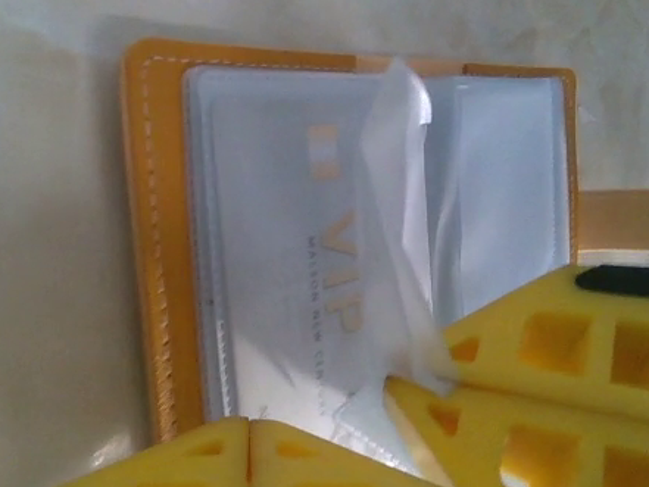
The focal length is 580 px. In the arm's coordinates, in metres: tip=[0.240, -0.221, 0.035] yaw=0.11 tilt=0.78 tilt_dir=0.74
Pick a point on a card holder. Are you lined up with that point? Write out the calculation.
Card holder: at (159, 249)
Where the gripper would land if lowered straight down: (190, 419)
Error right in the image ≈ -0.007 m
Error up in the image ≈ 0.032 m
Image right, in the arm's axes = (cos(yaw), sin(yaw)) = (cos(0.11), sin(0.11)) = (0.994, 0.110)
Image up, in the arm's axes = (-sin(yaw), cos(yaw)) = (-0.110, 0.994)
Move = error right × image right + error up × image up = -0.007 × (0.994, 0.110) + 0.032 × (-0.110, 0.994) = (-0.010, 0.031) m
Target = tip + move = (0.240, -0.221) + (-0.010, 0.031) = (0.230, -0.190) m
Length of the move = √((-0.010)² + 0.031²) = 0.033 m
Lined up (within 0.02 m)? 0.033 ≥ 0.02, so no
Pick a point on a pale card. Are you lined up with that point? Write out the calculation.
Pale card: at (321, 278)
Where the gripper would land if lowered straight down: (190, 419)
Error right in the image ≈ 0.030 m
Error up in the image ≈ 0.025 m
Image right, in the arm's axes = (cos(yaw), sin(yaw)) = (cos(0.11), sin(0.11)) = (0.994, 0.110)
Image up, in the arm's axes = (-sin(yaw), cos(yaw)) = (-0.110, 0.994)
Move = error right × image right + error up × image up = 0.030 × (0.994, 0.110) + 0.025 × (-0.110, 0.994) = (0.027, 0.028) m
Target = tip + move = (0.240, -0.221) + (0.027, 0.028) = (0.267, -0.193) m
Length of the move = √(0.027² + 0.028²) = 0.039 m
Lined up (within 0.02 m)? 0.039 ≥ 0.02, so no
